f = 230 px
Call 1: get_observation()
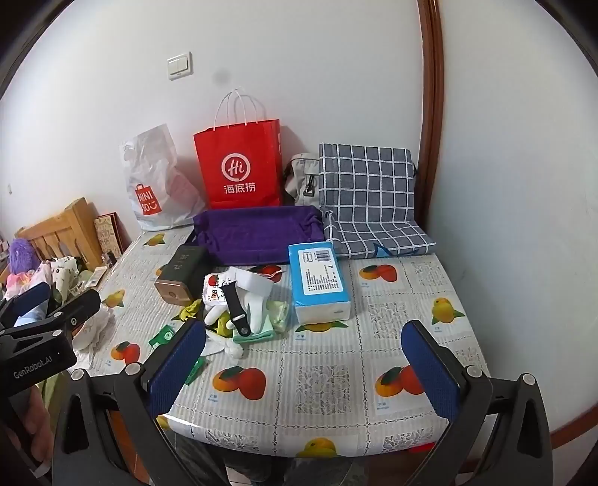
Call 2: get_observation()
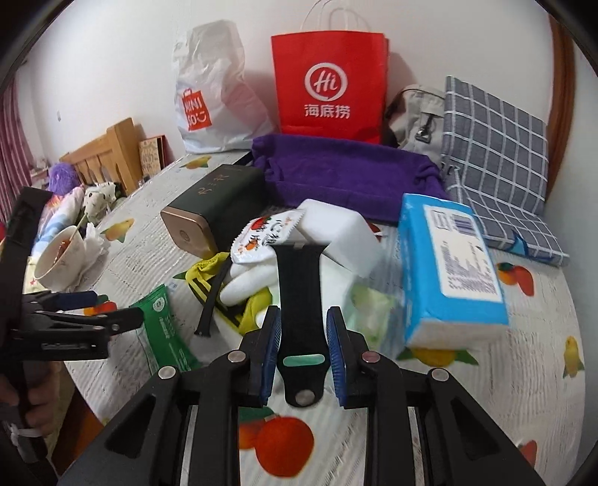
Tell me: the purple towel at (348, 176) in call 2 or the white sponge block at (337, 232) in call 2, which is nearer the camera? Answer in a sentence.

In the comparison between the purple towel at (348, 176) in call 2 and the white sponge block at (337, 232) in call 2, the closer to the camera is the white sponge block.

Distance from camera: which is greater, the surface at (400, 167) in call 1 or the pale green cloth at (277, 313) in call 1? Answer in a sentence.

Ranking the surface at (400, 167) in call 1 and the pale green cloth at (277, 313) in call 1 by depth, the farther comes out as the surface at (400, 167) in call 1.

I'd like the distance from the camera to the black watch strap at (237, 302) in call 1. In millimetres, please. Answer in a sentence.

The picture puts the black watch strap at (237, 302) in call 1 at a depth of 351 millimeters.

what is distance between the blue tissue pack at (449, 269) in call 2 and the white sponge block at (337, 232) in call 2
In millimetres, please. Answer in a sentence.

Taking depth into account, the blue tissue pack at (449, 269) in call 2 and the white sponge block at (337, 232) in call 2 are 98 millimeters apart.

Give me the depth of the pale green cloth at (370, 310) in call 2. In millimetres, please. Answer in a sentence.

The distance from the camera to the pale green cloth at (370, 310) in call 2 is 176 millimeters.

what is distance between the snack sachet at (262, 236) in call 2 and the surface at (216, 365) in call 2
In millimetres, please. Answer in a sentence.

The actual distance between the snack sachet at (262, 236) in call 2 and the surface at (216, 365) in call 2 is close to 126 millimeters.

